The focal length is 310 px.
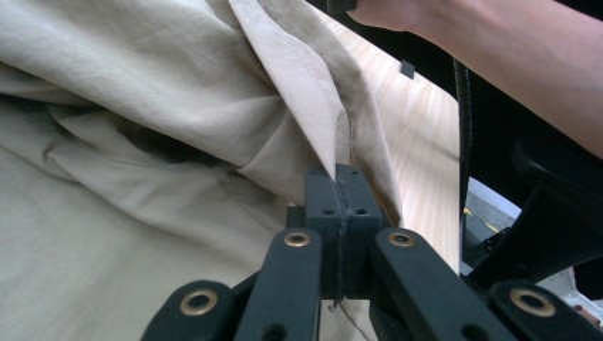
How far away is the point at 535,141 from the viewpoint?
1.172ft

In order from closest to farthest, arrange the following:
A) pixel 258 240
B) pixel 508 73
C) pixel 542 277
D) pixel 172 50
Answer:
pixel 172 50
pixel 258 240
pixel 508 73
pixel 542 277

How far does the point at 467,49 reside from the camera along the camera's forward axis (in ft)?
0.746

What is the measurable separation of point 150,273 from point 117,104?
2.55 inches

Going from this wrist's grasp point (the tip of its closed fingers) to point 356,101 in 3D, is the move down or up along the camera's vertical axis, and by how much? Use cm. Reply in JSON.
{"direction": "up", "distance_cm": 4.0}

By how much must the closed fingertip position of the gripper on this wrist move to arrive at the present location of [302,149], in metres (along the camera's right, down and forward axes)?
(-0.010, -0.015, 0.010)

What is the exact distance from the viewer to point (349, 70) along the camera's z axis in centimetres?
16.0

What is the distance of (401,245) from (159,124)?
0.299 feet

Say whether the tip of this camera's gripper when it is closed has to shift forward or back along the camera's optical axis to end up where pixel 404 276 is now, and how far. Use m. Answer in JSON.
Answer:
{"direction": "back", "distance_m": 0.052}

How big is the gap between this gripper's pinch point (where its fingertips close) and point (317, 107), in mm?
35

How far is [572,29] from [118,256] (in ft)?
0.968

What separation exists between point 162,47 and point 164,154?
0.059 metres

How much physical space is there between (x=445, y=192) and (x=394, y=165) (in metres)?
0.053

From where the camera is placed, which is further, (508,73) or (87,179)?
(508,73)

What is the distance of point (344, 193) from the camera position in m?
0.092

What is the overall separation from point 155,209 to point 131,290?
40mm

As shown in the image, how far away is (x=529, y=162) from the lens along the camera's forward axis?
0.317 meters

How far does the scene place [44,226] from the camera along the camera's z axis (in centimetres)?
11.4

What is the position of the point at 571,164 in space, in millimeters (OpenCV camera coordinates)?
(301, -6, 339)

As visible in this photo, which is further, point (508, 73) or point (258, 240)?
point (508, 73)

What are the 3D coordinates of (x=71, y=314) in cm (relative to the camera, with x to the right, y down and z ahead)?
(-8.4, 5.4, 11.3)

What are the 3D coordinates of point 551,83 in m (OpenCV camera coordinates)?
(0.178, -0.062, 0.216)

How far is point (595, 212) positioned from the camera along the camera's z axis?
1.019ft

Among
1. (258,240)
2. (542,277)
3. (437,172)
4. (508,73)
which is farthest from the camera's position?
(542,277)

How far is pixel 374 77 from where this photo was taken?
1.201 ft

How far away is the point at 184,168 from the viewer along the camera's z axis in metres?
0.167

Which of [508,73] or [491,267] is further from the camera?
[491,267]
